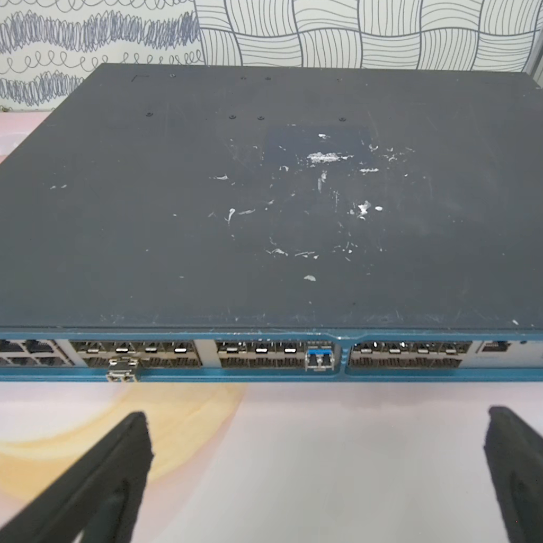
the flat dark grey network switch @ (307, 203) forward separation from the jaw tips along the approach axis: 14.8 cm.
